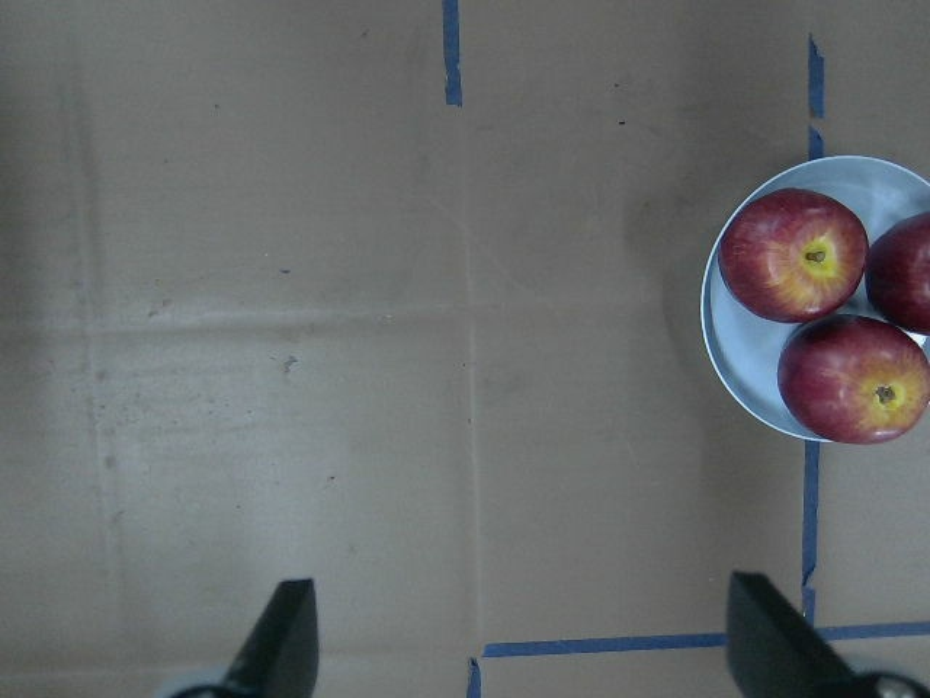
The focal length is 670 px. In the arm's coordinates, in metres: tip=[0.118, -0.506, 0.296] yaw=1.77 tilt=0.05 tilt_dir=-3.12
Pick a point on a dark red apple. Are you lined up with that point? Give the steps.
Dark red apple: at (898, 255)
Going straight down, the gripper lands at: (484, 417)
Error right in the image ≈ 0.246 m
Error up in the image ≈ 0.099 m
Image right, in the arm's axes = (cos(yaw), sin(yaw)) = (cos(1.77), sin(1.77)) = (-0.198, 0.980)
Image up, in the arm's axes = (-sin(yaw), cos(yaw)) = (-0.980, -0.198)
Move = error right × image right + error up × image up = 0.246 × (-0.198, 0.980) + 0.099 × (-0.980, -0.198) = (-0.146, 0.221) m
New position = tip + move = (0.118, -0.506) + (-0.146, 0.221) = (-0.028, -0.285) m
Distance to move = √((-0.146)² + 0.221²) = 0.265 m
Lined up (within 0.02 m)? 0.265 ≥ 0.02, so no
